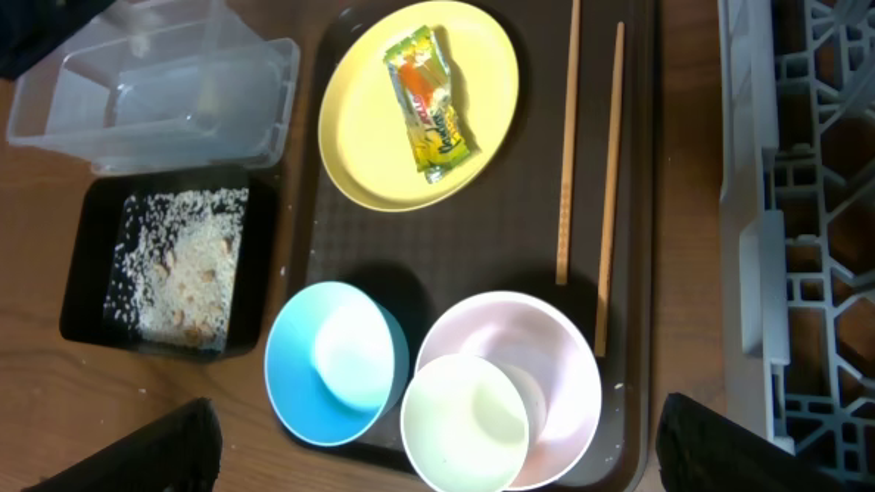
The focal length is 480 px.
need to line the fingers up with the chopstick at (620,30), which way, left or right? right
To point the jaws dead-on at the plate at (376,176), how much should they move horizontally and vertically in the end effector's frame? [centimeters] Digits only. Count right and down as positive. [-4.8, 3.3]
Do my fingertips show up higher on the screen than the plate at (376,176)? no
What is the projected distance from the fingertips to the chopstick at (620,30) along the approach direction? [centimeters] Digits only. 30.8
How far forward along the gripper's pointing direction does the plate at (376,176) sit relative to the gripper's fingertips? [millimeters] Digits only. 338
